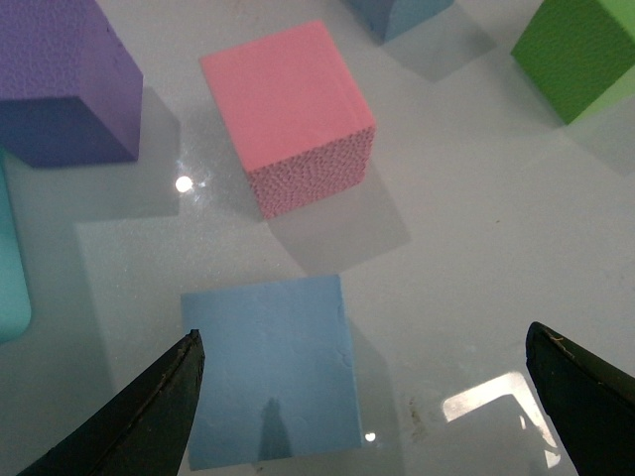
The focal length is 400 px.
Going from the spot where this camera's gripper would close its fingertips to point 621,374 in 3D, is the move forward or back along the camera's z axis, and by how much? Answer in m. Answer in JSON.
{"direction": "back", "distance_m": 0.023}

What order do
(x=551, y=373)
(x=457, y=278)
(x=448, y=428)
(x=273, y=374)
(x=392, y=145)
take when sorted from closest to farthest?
(x=551, y=373), (x=273, y=374), (x=448, y=428), (x=457, y=278), (x=392, y=145)

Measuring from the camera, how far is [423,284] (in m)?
0.213

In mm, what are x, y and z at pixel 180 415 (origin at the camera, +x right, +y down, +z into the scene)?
(-30, 37, 86)

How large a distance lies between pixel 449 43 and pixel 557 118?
0.083 meters

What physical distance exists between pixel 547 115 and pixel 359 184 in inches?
4.99

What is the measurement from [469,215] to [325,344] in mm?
129

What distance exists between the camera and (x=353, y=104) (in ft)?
0.544

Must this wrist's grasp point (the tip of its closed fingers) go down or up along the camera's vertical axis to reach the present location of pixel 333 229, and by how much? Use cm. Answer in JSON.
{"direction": "up", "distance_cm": 2.9}

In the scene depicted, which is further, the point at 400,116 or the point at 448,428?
the point at 400,116

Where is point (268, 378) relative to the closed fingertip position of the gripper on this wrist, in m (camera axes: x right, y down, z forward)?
(-0.026, 0.025, 0.035)

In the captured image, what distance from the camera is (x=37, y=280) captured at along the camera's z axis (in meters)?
0.209

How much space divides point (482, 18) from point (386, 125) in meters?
0.109

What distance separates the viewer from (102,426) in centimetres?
6.8

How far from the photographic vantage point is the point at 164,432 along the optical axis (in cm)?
7.9

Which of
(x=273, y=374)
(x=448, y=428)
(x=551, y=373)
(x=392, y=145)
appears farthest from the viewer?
(x=392, y=145)

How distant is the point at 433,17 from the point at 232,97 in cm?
17.3

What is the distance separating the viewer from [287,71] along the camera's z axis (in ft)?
0.557

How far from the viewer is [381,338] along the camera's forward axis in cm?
20.4

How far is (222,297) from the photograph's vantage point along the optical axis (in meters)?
0.145

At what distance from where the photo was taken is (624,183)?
0.230m

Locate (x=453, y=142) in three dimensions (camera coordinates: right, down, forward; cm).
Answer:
(8.2, -6.1, 23.7)

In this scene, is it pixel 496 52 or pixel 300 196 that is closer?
pixel 300 196

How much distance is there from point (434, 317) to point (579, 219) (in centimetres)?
10.4

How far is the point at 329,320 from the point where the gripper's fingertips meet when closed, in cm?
4.1

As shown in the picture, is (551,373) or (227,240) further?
(227,240)

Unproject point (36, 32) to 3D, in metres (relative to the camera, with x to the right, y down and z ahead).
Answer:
(-0.124, -0.093, 0.173)
